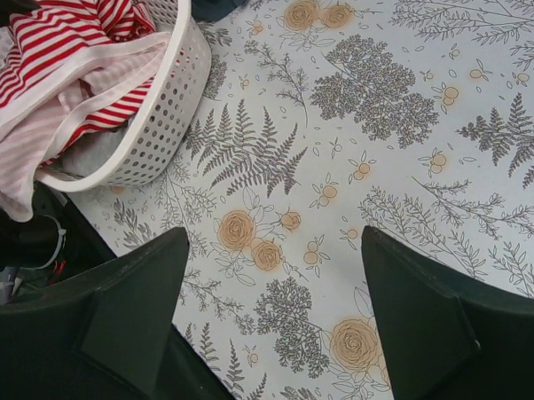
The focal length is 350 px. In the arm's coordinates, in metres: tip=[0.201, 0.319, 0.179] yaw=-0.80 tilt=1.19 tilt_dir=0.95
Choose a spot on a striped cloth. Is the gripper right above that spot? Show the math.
Striped cloth: pixel (82, 62)
Where the gripper would land: (351, 263)
Offset right in the image ~ -0.208 m
Offset up in the image ~ 0.172 m
Image right, in the arm's axes = (cos(yaw), sin(yaw)) = (cos(-0.80), sin(-0.80)) = (0.697, -0.717)
Image up, in the arm's axes = (-sin(yaw), cos(yaw)) = (0.717, 0.697)
Move = offset right * image right + offset up * image up = -0.208 * (0.697, -0.717) + 0.172 * (0.717, 0.697) = (-0.022, 0.269) m
Goal = tip + move = (0.201, 0.319) + (-0.022, 0.269) = (0.179, 0.588) m
Length of the move = sqrt((-0.022)**2 + 0.269**2) = 0.270 m
Lined up (within 0.02 m)? 0.270 >= 0.02, so no
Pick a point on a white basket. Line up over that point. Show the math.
White basket: pixel (149, 145)
Where the gripper would land: (351, 263)
Offset right in the image ~ -0.177 m
Offset up in the image ~ 0.112 m
Image right, in the arm's axes = (cos(yaw), sin(yaw)) = (cos(-0.80), sin(-0.80)) = (0.697, -0.717)
Image up, in the arm's axes = (-sin(yaw), cos(yaw)) = (0.717, 0.697)
Move = offset right * image right + offset up * image up = -0.177 * (0.697, -0.717) + 0.112 * (0.717, 0.697) = (-0.043, 0.205) m
Goal = tip + move = (0.201, 0.319) + (-0.043, 0.205) = (0.158, 0.524) m
Length of the move = sqrt((-0.043)**2 + 0.205**2) = 0.209 m
Lined up before the move (within 0.02 m)? 0.209 >= 0.02, so no
